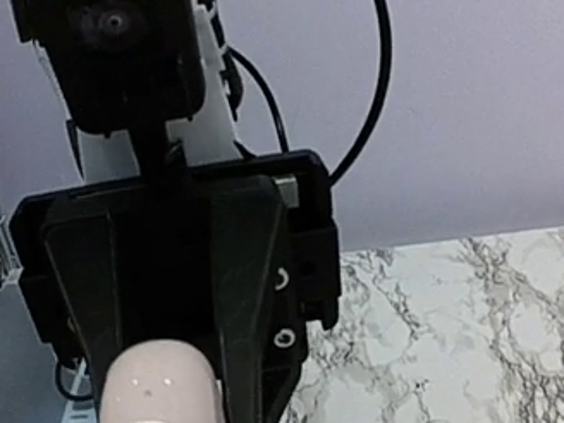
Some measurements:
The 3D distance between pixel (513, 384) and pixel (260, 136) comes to 42.6 cm.
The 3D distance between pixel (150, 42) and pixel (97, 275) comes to 6.0 cm.
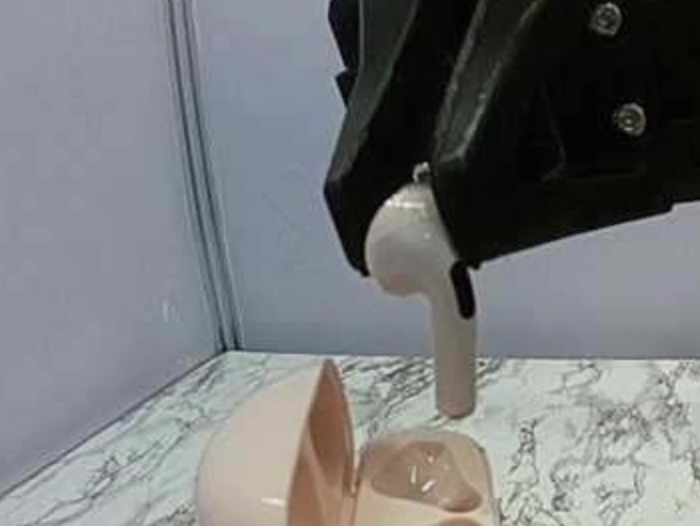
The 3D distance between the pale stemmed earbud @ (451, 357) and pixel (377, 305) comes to 83.1 cm.
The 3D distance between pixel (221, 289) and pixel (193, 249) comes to 7.7 cm.
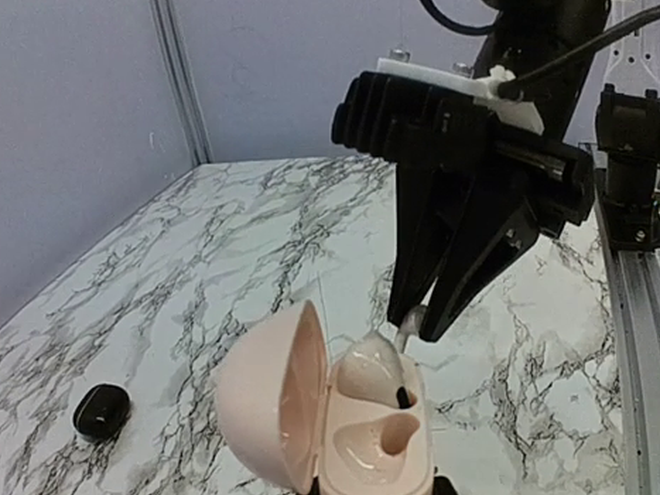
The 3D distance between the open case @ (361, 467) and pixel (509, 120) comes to 15.2 cm.
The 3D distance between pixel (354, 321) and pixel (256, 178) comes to 42.1 cm.
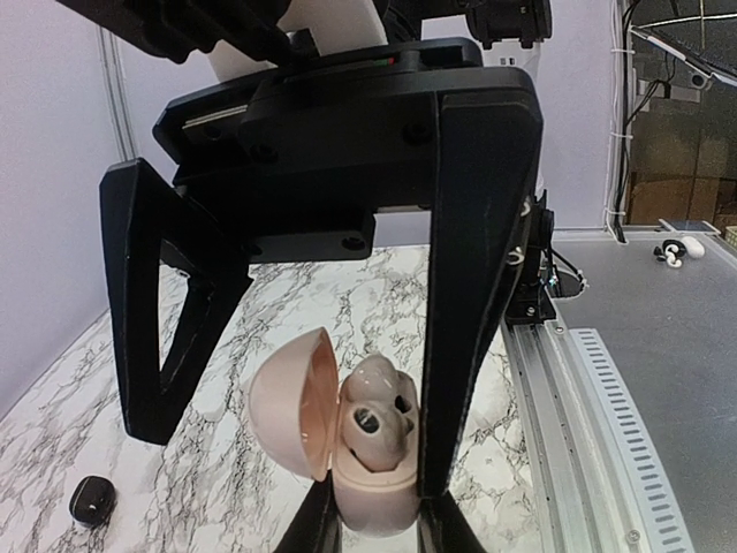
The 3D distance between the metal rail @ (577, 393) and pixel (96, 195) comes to 89.1 cm.
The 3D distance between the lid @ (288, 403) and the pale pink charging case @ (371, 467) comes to 2.1 cm.
